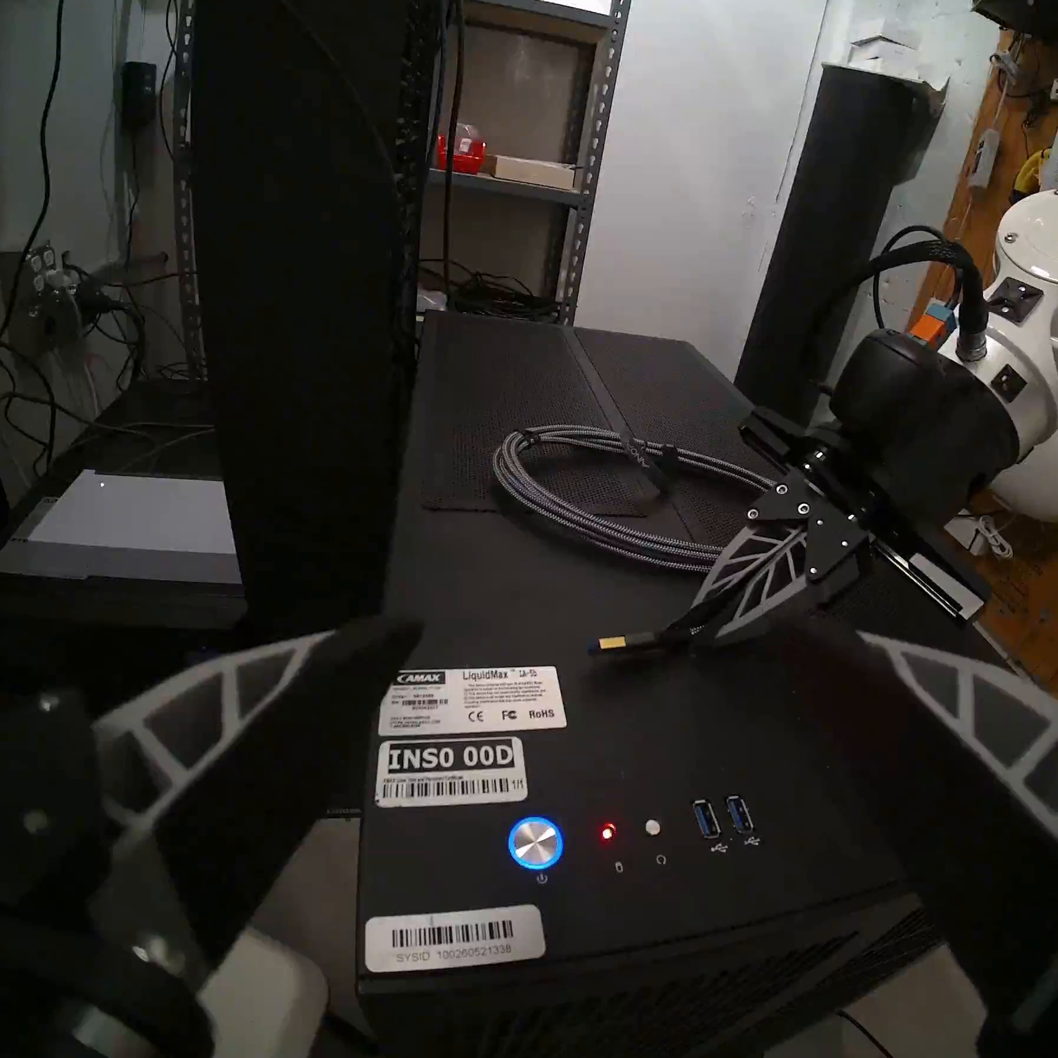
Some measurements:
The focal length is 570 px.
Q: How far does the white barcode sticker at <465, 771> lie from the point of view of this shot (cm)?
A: Around 19.4 cm.
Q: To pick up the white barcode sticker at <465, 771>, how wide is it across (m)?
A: Around 0.023 m.
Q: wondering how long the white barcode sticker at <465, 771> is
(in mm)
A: Around 52 mm.
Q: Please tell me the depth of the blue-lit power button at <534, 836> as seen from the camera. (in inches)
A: Around 7.0 in.
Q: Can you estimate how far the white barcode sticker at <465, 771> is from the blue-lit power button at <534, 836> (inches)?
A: Around 1.3 in.
